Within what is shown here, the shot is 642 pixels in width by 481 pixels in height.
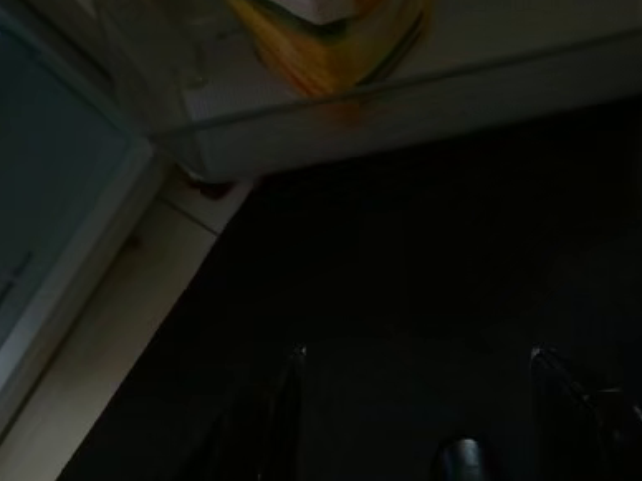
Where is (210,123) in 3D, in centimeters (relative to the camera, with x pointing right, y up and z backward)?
(-4.7, 5.1, -29.8)

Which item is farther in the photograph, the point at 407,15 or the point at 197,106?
the point at 197,106

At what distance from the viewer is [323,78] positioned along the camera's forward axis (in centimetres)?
29.1

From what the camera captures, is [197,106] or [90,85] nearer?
[197,106]

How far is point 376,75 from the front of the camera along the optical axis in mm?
310

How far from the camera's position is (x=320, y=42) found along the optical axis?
253 millimetres

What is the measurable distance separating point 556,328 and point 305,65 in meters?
0.444

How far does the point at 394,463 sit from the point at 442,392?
0.083 metres

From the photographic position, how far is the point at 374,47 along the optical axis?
277 millimetres

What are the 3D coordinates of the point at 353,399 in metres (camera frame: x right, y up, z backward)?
(0.032, -0.155, -0.644)

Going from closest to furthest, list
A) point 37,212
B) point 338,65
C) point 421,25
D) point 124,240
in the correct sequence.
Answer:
point 338,65
point 421,25
point 37,212
point 124,240

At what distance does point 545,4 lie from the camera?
0.328 meters

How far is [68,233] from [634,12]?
1.591 feet

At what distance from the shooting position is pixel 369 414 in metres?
0.639

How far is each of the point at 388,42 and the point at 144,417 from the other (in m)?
0.506

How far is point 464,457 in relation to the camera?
0.610 m

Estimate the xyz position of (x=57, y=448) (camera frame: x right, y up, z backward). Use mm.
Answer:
(-262, -208, -668)

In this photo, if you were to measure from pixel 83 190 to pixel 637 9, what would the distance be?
1.506 feet

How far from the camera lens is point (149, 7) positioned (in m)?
0.300

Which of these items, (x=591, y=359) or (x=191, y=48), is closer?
(x=191, y=48)

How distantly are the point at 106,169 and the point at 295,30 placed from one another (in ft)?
1.300

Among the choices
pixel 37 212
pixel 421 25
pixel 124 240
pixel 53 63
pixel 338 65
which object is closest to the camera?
pixel 338 65

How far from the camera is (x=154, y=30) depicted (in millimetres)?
306
